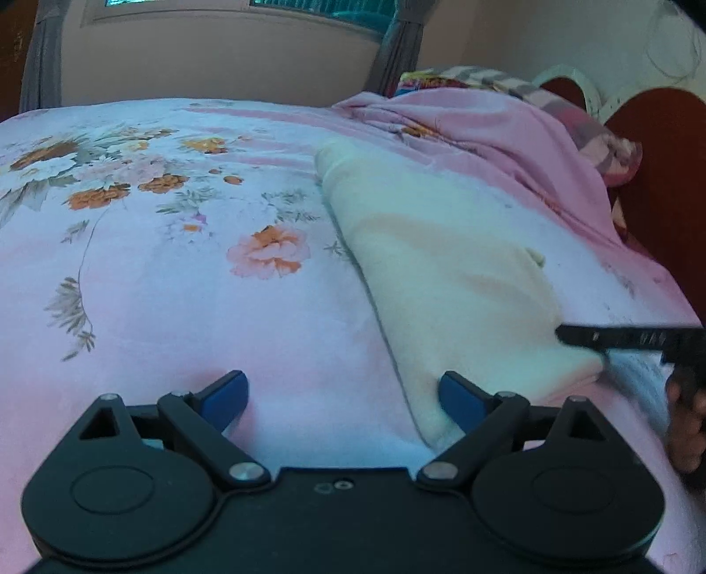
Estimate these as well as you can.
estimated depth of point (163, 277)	16.3 cm
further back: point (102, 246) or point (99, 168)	point (99, 168)
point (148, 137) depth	36.6 cm
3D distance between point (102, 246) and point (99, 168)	17.4 cm
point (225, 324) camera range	14.9 cm
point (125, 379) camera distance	11.0 cm
